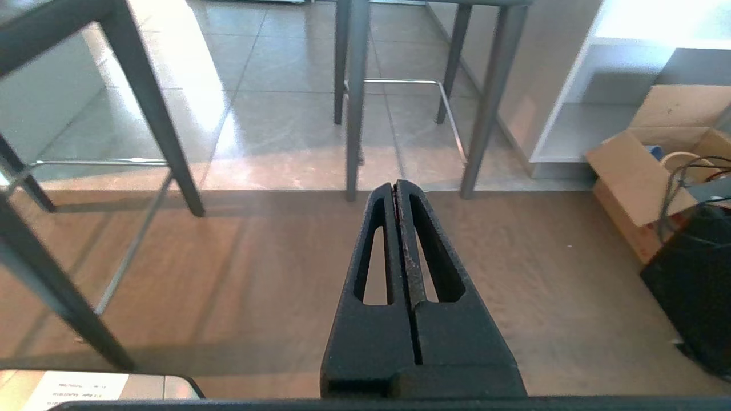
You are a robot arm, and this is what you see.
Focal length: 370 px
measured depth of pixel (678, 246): 0.821 m
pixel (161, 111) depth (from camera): 0.736 m
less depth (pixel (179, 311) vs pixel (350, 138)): pixel (179, 311)
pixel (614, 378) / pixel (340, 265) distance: 0.625 m
